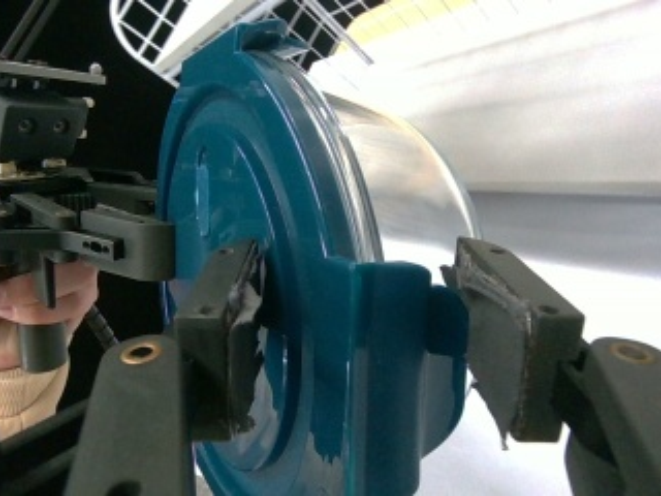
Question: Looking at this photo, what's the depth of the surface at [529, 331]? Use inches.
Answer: 2.8 in

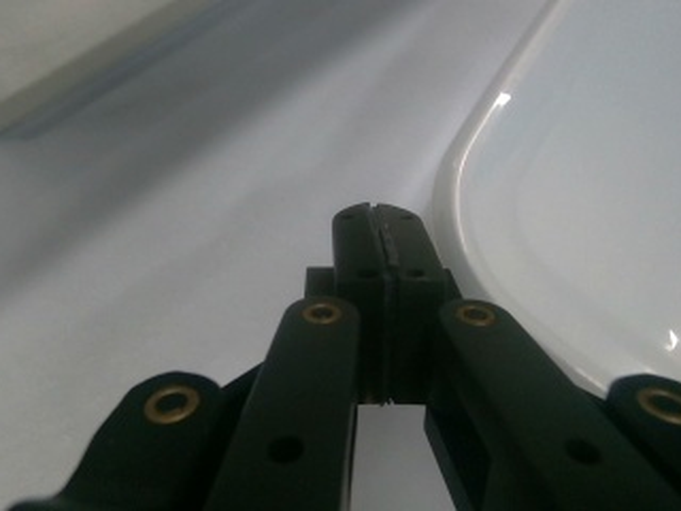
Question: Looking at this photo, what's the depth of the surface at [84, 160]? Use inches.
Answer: 5.7 in

